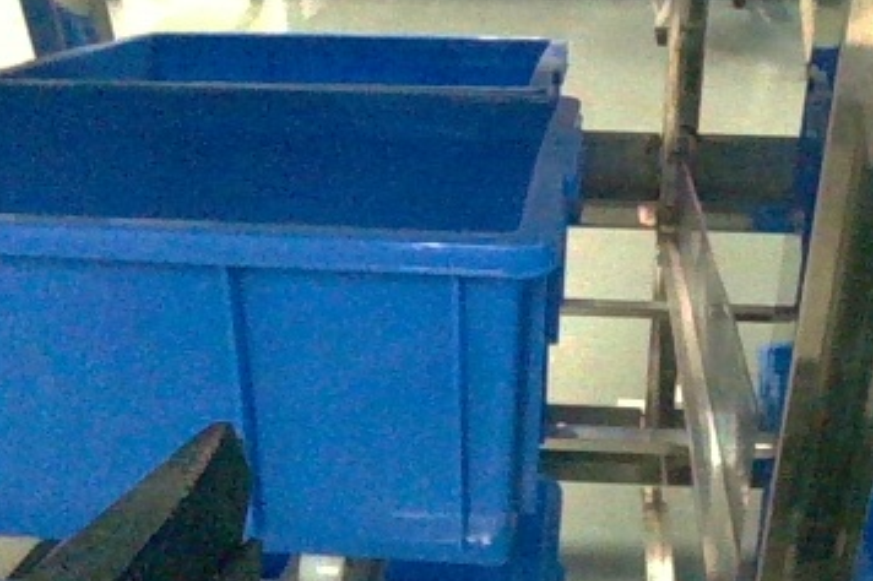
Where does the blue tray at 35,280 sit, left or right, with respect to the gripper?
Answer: left
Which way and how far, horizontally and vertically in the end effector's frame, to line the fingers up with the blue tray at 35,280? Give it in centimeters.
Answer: 24.7 left, then 17.2 down
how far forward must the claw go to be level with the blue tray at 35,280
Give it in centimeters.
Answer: 29.4
